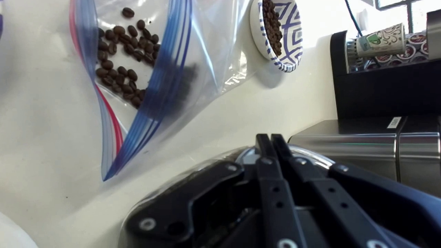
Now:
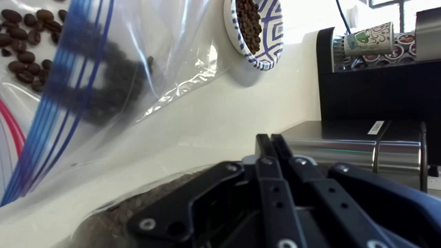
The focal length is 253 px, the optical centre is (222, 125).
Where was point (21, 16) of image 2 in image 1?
[103, 32]
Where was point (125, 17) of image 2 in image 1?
[198, 29]
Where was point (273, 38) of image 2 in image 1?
[293, 43]
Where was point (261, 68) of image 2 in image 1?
[285, 70]
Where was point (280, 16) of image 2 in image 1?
[299, 22]
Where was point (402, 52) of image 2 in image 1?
[414, 52]
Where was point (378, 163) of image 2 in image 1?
[400, 153]
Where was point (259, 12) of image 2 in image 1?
[279, 20]
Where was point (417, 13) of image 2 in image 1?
[427, 13]
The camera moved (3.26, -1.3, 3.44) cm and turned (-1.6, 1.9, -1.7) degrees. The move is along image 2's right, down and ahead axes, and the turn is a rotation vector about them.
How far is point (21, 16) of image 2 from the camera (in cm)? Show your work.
Same point in image 1: (103, 32)
Lens distortion: small
With the camera's turn undone = (103, 32) rotated by (1.6, -1.9, 1.7) degrees = (94, 19)
Parallax in x = 94 - 21 = 73 px
Pixels from centre = 94 - 222 = -128 px
Depth = (focal length × move right - pixels from centre × move ahead) / parallax = (253 × 3.26 - (-128) × 3.44) / 73 = (824.78 - (-440.32)) / 73 = 1265.1 / 73 = 17.3 cm
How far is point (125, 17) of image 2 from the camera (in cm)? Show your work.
Same point in image 1: (198, 29)
Lens distortion: small
With the camera's turn undone = (198, 29) rotated by (1.6, -1.9, 1.7) degrees = (192, 20)
Parallax in x = 192 - 125 = 67 px
Pixels from centre = 192 - 222 = -30 px
Depth = (focal length × move right - pixels from centre × move ahead) / parallax = (253 × 3.26 - (-30) × 3.44) / 67 = (824.78 - (-103.2)) / 67 = 927.98 / 67 = 13.9 cm
